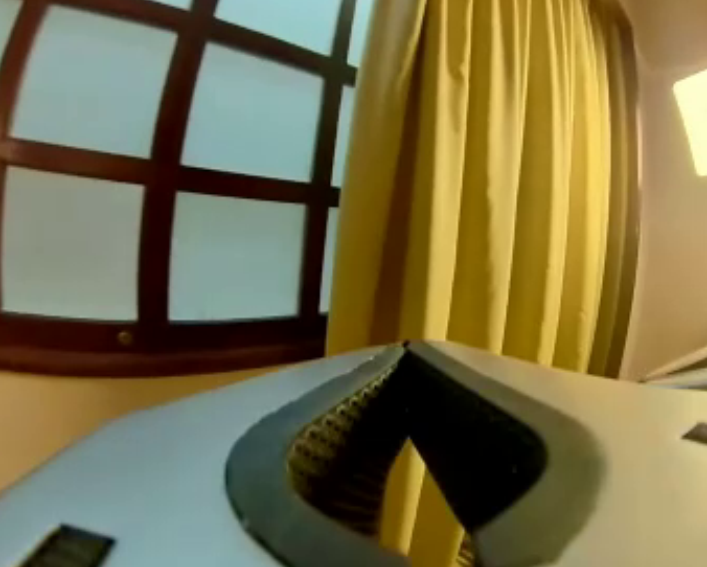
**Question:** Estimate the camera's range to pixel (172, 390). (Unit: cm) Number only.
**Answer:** 54.2

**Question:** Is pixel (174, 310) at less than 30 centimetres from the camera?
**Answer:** no

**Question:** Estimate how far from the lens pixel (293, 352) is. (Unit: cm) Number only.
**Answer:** 63.8

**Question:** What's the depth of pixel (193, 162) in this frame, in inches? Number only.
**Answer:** 18.8

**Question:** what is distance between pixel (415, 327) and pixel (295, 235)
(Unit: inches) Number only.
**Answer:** 10.9

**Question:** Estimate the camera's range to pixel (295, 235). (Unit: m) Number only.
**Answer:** 0.601

